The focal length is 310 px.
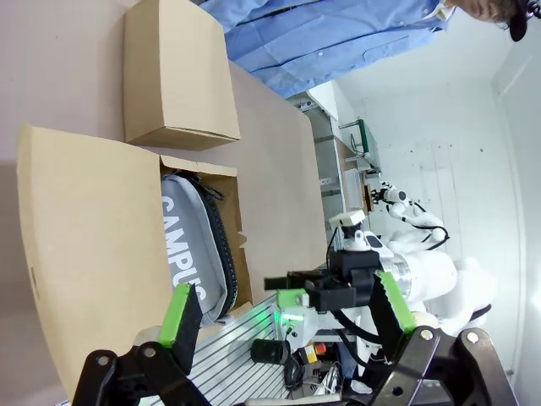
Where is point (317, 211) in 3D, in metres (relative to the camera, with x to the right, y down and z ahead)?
(0.178, 0.016, 1.154)

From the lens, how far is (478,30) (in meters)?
2.202

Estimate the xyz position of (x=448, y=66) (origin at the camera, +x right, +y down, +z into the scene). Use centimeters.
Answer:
(208.7, -165.5, 290.6)

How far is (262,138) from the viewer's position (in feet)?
2.672

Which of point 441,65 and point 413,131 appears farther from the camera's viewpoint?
point 413,131

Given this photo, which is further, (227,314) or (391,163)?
(391,163)

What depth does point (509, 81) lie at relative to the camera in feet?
8.883

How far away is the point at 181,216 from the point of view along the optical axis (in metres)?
0.401

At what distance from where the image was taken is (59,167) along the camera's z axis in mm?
206

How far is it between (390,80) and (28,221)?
3.858 meters

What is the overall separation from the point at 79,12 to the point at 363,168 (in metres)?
2.624

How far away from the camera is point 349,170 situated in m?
2.503

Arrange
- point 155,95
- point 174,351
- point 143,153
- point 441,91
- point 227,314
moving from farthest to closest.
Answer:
point 441,91
point 227,314
point 155,95
point 143,153
point 174,351

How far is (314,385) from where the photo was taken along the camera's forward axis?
119.9cm

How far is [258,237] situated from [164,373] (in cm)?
64.7

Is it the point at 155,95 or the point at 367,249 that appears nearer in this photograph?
the point at 155,95

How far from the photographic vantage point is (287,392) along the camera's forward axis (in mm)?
1047

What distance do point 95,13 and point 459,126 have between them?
4158mm

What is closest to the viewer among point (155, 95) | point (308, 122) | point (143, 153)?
point (143, 153)

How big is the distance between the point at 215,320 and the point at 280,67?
0.735 m

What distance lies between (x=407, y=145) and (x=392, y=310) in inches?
161.12

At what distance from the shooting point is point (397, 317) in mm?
101

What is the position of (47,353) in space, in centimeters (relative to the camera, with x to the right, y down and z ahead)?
(-25.6, 16.7, 25.6)
